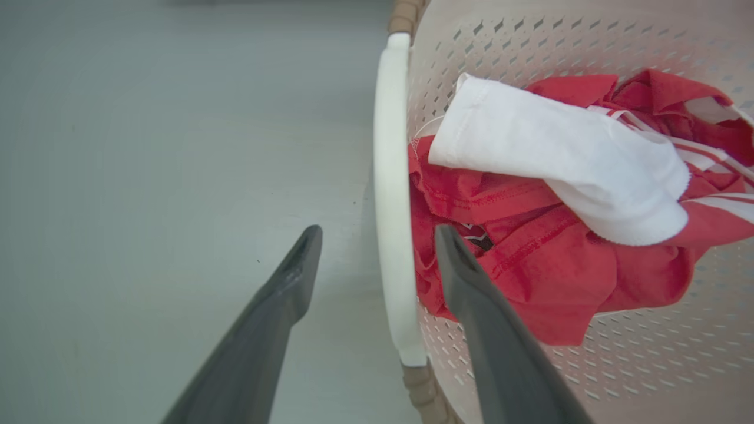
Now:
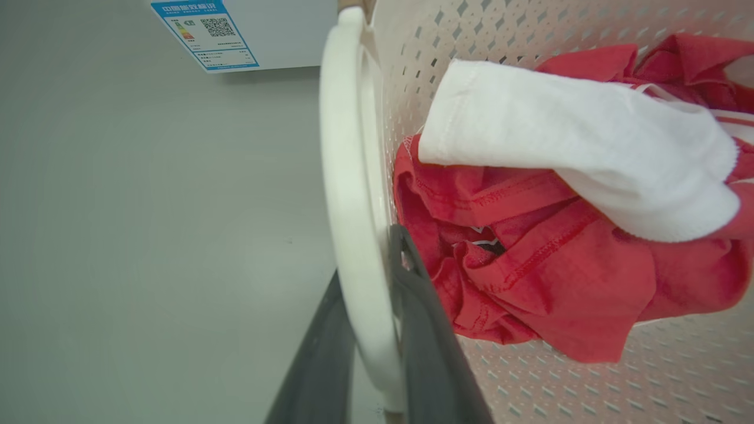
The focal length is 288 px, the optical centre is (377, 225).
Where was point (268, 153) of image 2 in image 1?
[303, 171]
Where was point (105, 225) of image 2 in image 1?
[78, 244]
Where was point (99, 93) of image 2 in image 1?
[73, 53]
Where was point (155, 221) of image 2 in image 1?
[142, 248]
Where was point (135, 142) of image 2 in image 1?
[118, 131]
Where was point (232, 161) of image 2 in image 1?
[250, 174]
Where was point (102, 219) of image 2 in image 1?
[74, 235]
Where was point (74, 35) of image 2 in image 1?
out of view
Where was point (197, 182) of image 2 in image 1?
[200, 199]
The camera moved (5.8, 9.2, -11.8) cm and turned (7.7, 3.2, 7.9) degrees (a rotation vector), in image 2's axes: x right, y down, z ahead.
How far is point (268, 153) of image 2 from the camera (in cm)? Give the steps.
In image 1: (303, 171)
Lens distortion: small
With the camera's turn undone = (303, 171) rotated by (-7.7, -3.2, -7.9) degrees = (283, 221)
Shift in y = 221 - 153 = 68 px
Pixels from centre = 221 - 225 = -4 px
Depth = (focal length * move down - pixels from centre * move ahead) / shift = (288 * 9.2 - (-4) * (-11.8)) / 68 = (2649.6 - 47.2) / 68 = 2602.4 / 68 = 38.3 cm
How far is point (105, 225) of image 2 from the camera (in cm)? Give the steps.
In image 1: (78, 244)
Lens distortion: too large to triangulate
Estimated depth: about 35.6 cm
